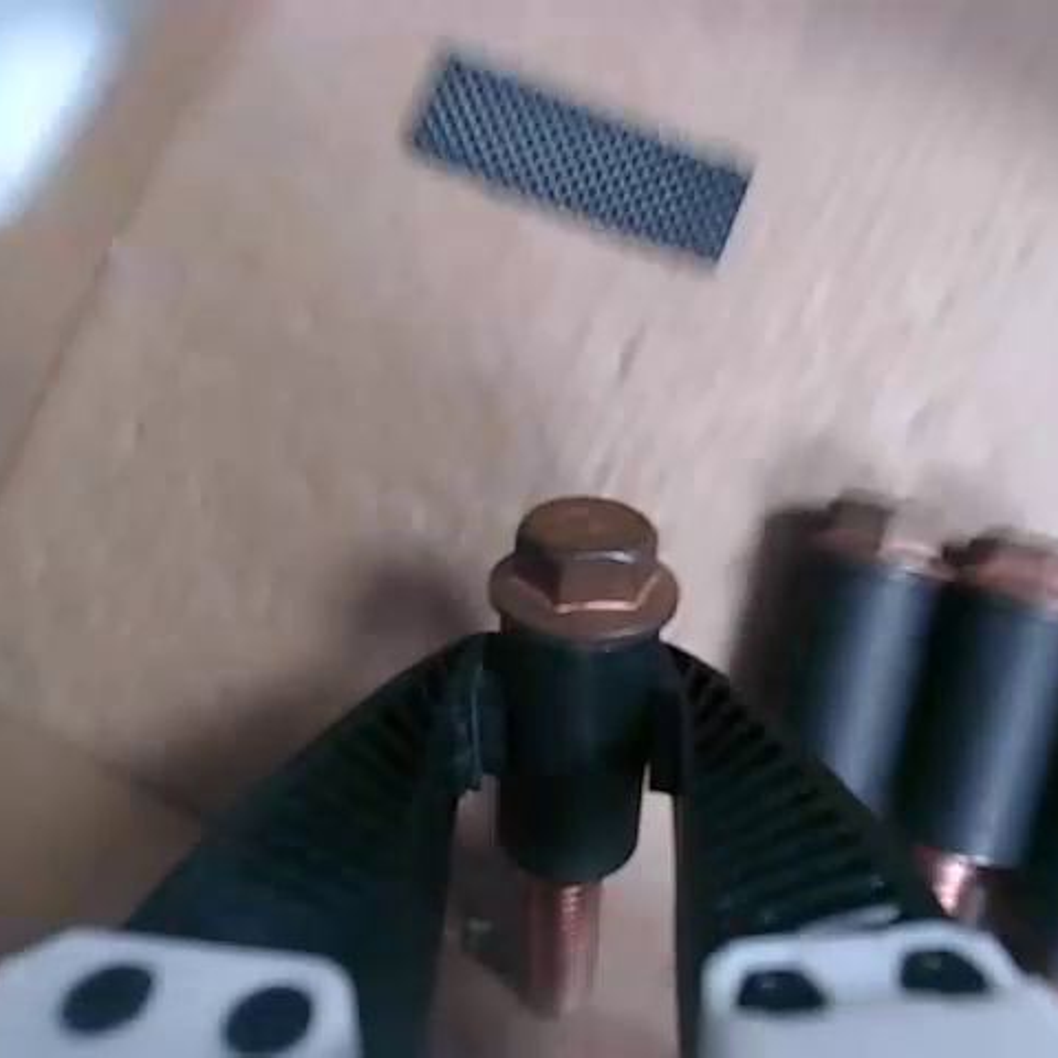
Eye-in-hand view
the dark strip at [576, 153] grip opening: 17 mm
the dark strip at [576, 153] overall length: 50 mm
